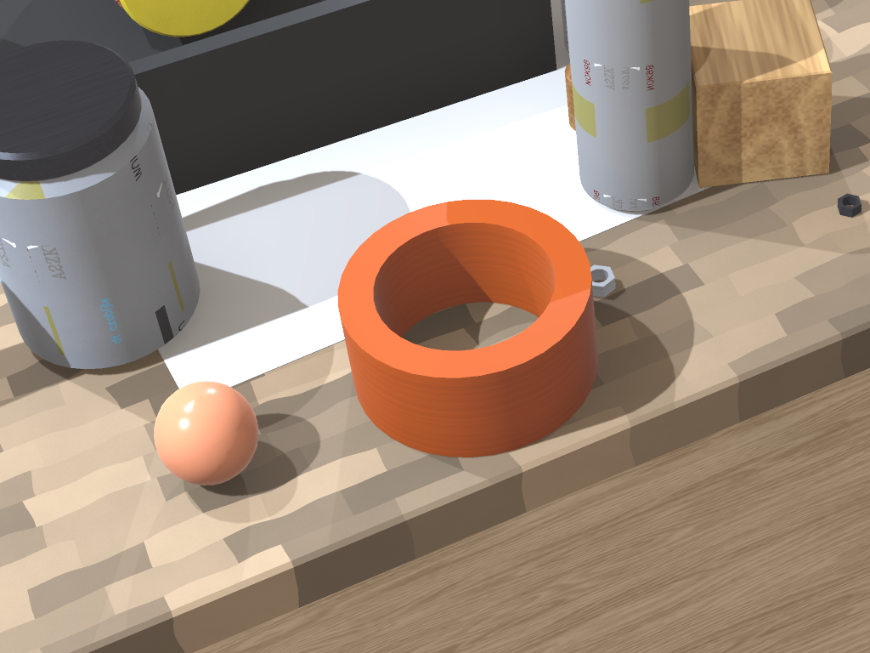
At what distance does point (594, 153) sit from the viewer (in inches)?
35.48

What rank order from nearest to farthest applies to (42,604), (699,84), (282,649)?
(42,604) → (699,84) → (282,649)

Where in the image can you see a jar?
(87, 210)

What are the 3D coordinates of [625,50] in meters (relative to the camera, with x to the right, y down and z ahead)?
(0.081, -0.117, 0.850)

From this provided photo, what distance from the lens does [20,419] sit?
2.862 ft

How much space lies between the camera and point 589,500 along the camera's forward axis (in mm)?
1612

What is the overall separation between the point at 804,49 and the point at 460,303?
0.625 ft

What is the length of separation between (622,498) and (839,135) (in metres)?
0.706

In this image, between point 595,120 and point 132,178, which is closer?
point 132,178

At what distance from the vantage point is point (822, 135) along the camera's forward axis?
907 mm

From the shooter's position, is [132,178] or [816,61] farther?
[816,61]

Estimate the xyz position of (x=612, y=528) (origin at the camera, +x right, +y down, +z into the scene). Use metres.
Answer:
(0.141, 0.160, 1.589)

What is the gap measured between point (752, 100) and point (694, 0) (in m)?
0.153

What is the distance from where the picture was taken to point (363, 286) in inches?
32.93

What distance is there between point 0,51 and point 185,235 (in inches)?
9.27

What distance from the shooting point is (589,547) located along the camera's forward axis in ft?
5.178

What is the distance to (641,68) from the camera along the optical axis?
857mm

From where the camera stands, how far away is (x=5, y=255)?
844 millimetres
